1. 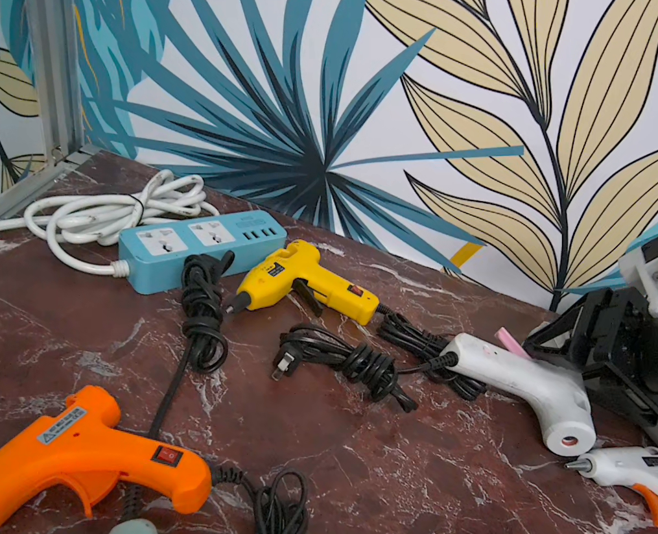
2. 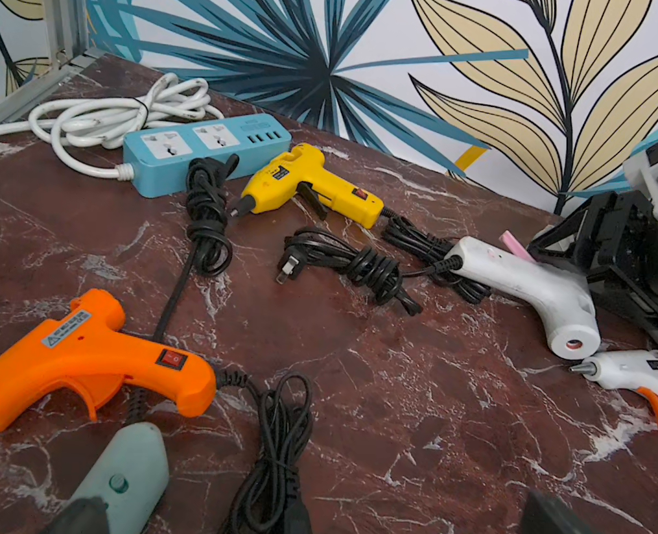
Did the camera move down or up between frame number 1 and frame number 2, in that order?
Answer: Down
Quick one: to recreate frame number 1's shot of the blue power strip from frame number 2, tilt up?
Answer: Yes
